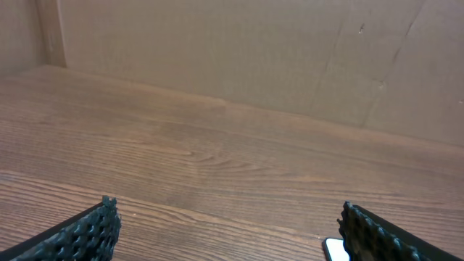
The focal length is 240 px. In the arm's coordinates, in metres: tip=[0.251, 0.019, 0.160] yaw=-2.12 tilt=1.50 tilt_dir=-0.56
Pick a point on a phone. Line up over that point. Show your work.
Phone: at (332, 243)
Going straight down, the gripper lands: below the image
Error right in the image ≈ 0.154 m
Error up in the image ≈ 0.113 m
Image right, in the arm's axes = (cos(yaw), sin(yaw)) = (cos(-2.12), sin(-2.12)) = (-0.522, -0.853)
Image up, in the arm's axes = (-sin(yaw), cos(yaw)) = (0.853, -0.522)
Move = error right · image right + error up · image up = 0.154 · (-0.522, -0.853) + 0.113 · (0.853, -0.522) = (0.016, -0.190) m
Goal = tip + move = (0.251, 0.019) + (0.016, -0.190) = (0.267, -0.171) m
Distance to move = √(0.016² + (-0.190)²) = 0.191 m
Already lined up (within 0.02 m)? 0.191 ≥ 0.02, so no
